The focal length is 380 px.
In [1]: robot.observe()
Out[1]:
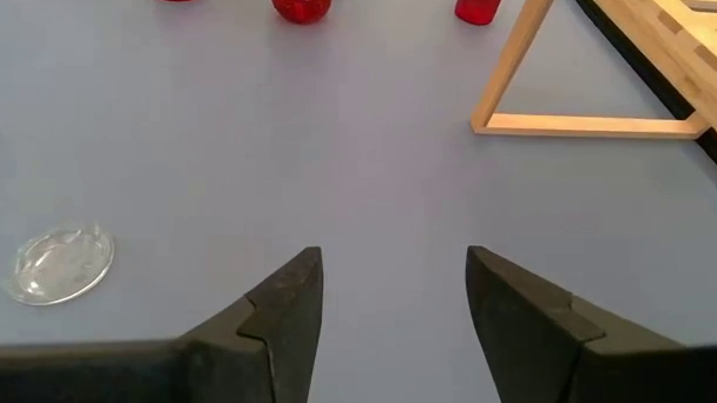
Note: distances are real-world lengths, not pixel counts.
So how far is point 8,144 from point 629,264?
My estimate is 48.0 cm.
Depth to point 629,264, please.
Close to 29.5 cm.
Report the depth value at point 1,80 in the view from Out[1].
Around 31.9 cm.
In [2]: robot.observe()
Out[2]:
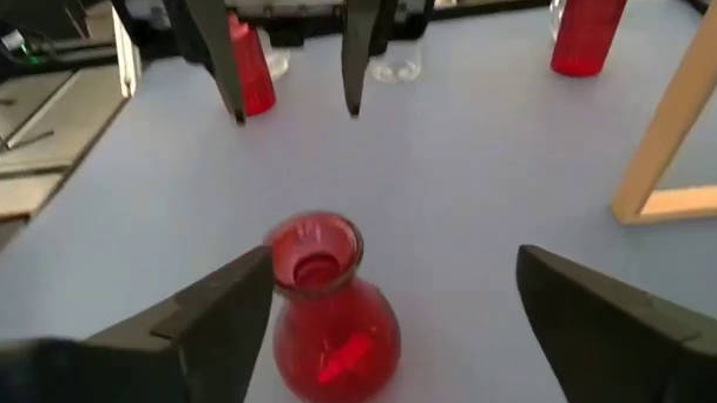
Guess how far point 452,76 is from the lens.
Somewhere near 43.7 cm.
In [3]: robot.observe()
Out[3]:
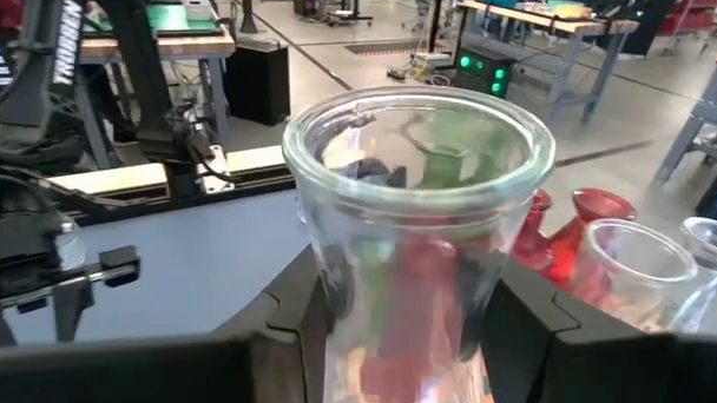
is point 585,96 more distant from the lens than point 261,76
Yes
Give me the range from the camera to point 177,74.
313.9 cm, roughly.
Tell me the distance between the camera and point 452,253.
That's 6.7 cm.
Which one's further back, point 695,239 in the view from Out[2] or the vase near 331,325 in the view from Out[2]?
The more distant is point 695,239 in the view from Out[2].
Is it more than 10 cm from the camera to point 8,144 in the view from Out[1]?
Yes
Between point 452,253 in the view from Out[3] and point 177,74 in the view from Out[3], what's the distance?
It's about 358.7 cm.
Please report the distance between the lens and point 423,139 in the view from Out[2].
36.0 cm or so.
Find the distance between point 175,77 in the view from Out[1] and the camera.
Around 35.0 cm.
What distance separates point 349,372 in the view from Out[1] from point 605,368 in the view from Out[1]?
About 18.6 cm.
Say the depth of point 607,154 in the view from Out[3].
Approximately 287.2 cm.
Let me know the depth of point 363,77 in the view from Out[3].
Estimated at 412.6 cm.
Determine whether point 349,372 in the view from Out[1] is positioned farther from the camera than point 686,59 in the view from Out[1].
Yes
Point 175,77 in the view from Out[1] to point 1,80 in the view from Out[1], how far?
13.6 cm or so.
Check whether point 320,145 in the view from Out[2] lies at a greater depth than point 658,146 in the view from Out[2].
Yes
